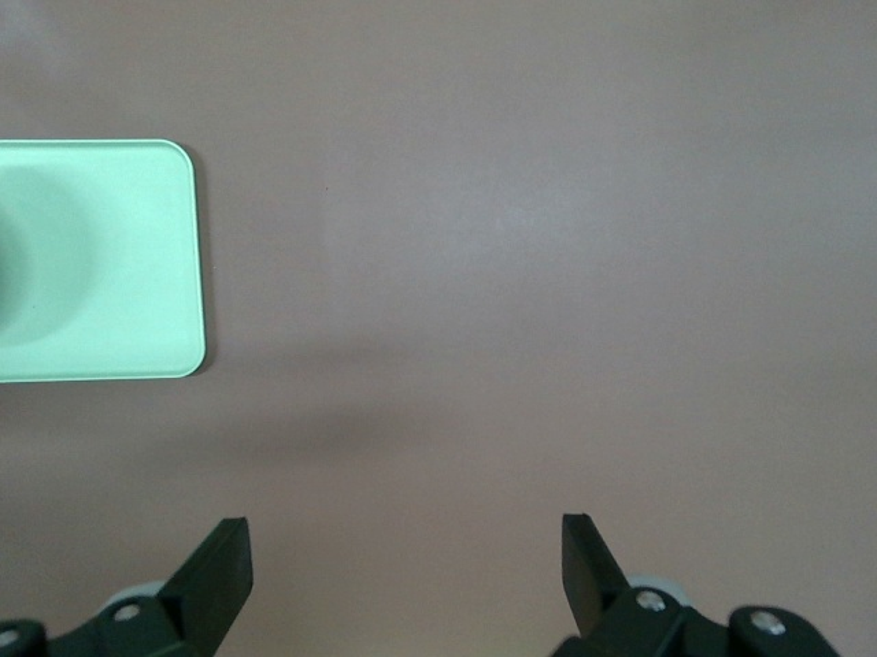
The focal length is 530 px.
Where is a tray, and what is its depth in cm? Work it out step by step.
Pixel: (99, 219)
Endpoints: (100, 141), (102, 378)
Size in the image = √((102 - 100)² + (378 - 141)²) = 237 px
Actual size ≈ 26.6 cm
Distance = focal length × actual size / size in the image = 530 × 26.6 / 237 = 59.5 cm
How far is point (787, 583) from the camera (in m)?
0.678
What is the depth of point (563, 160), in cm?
60.6
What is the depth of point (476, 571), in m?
0.657
